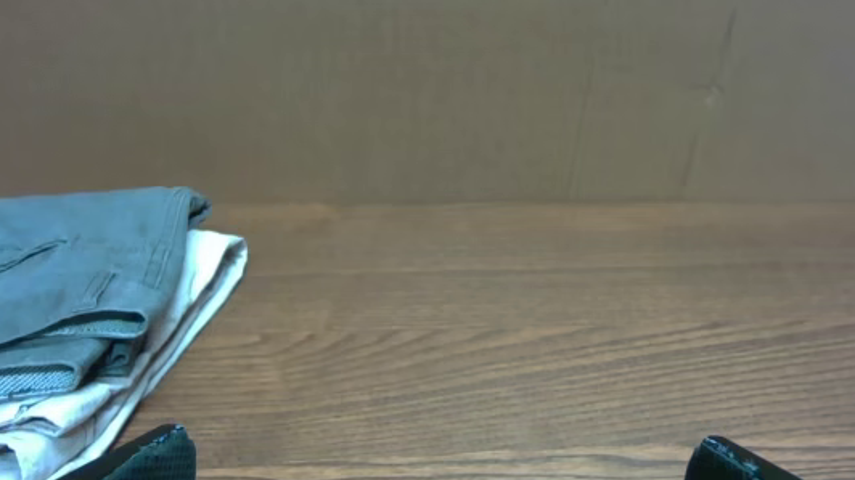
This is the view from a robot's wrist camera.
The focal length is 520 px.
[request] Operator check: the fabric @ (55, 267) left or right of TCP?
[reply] Left
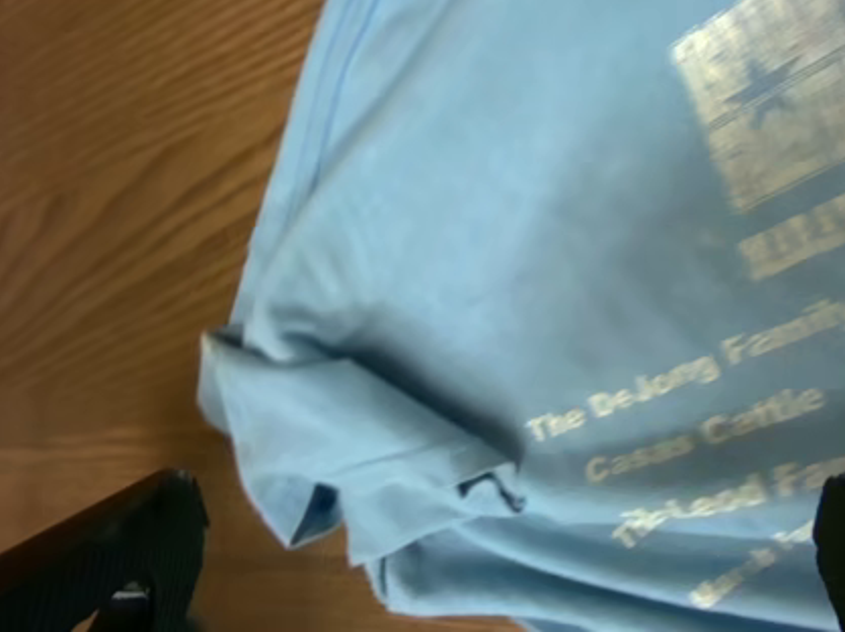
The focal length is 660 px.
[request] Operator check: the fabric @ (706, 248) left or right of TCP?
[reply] Right
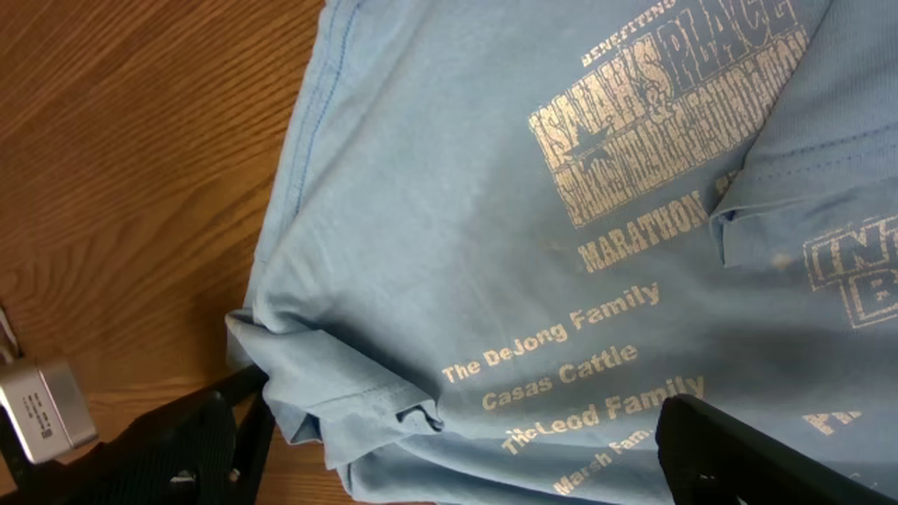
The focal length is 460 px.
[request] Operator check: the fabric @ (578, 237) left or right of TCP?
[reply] Right
